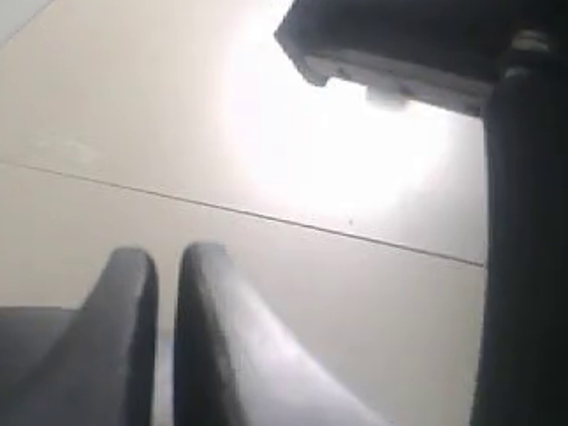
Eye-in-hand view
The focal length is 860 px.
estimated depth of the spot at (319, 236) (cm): 82.7
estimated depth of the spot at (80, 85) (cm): 99.7
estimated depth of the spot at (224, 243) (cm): 80.1
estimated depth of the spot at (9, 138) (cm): 88.7
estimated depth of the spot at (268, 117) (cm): 99.4
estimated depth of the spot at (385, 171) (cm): 92.8
